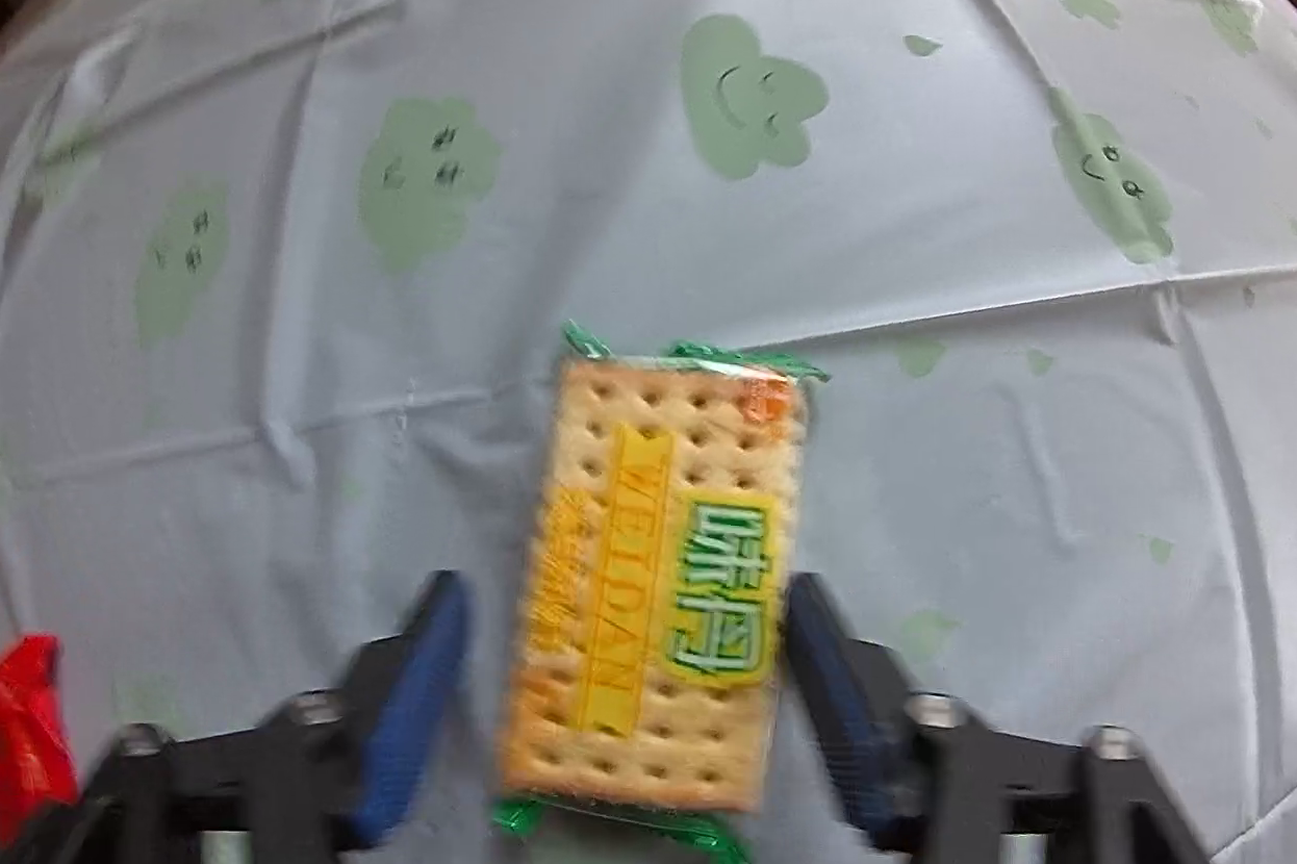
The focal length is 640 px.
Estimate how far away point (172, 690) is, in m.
0.129
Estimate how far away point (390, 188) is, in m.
0.171
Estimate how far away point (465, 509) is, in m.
0.139
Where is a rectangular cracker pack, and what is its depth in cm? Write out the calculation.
Location: (669, 503)
Opposite edges: (530, 558), (782, 596)
Size in the image = √((782 - 530)² + (596 - 558)²) = 255 px
Actual size ≈ 4.7 cm
Depth = focal length · actual size / size in the image = 640 · 4.7 / 255 = 11.8 cm
